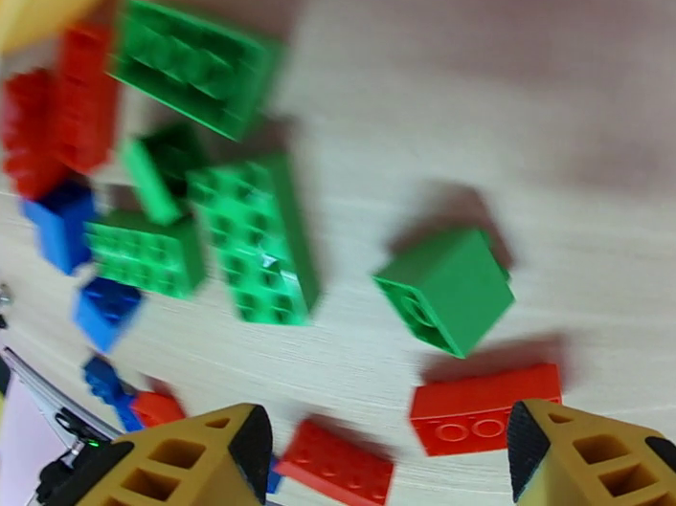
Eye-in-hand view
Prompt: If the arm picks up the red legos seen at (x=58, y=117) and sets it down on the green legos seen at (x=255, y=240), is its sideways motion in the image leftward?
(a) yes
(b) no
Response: b

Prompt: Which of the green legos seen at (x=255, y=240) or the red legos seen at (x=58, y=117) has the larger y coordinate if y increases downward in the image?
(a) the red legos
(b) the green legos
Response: b

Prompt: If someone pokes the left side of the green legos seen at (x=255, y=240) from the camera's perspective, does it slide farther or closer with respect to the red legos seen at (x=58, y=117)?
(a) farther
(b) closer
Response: a

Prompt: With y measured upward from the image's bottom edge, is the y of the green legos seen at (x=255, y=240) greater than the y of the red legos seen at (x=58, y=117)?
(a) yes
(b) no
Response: b

